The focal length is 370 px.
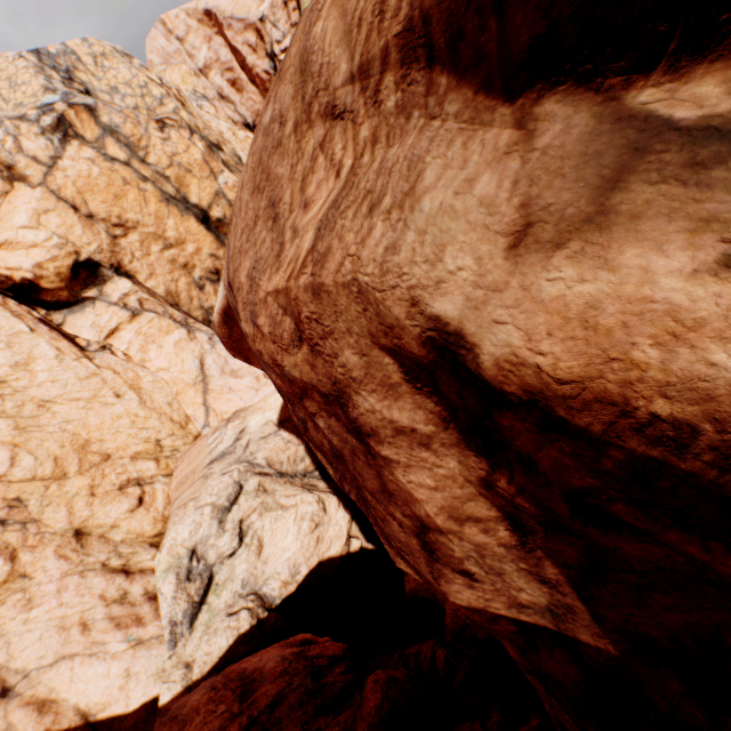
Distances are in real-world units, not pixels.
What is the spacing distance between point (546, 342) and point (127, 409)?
1886cm

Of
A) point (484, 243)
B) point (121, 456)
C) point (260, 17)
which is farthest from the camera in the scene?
point (260, 17)

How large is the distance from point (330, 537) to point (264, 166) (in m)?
12.9

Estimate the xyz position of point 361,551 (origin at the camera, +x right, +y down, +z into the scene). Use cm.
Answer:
(-17, 780, 1535)

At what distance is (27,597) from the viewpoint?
1112 cm

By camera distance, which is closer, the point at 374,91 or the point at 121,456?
the point at 374,91

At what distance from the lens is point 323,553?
13516 millimetres

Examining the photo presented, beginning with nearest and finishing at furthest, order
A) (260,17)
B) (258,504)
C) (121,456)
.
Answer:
1. (258,504)
2. (121,456)
3. (260,17)

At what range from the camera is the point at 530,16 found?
197 cm

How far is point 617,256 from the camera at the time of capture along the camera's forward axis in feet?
5.51

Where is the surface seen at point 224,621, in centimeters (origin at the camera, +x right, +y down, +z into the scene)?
(-416, 757, 1079)

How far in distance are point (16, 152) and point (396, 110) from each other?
2451 centimetres

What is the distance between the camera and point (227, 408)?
18.7 m

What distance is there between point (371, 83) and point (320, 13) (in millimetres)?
1327

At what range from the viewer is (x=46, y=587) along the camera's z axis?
11.3 meters

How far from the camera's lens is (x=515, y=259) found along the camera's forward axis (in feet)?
6.63

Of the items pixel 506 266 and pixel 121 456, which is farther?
pixel 121 456

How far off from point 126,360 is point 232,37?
104ft

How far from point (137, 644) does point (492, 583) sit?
11.9m

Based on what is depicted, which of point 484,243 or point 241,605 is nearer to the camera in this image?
point 484,243

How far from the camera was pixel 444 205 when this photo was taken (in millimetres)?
2365

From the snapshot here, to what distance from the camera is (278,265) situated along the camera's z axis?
13.0 feet

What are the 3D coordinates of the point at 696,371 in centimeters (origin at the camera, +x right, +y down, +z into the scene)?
(133, 3, 147)
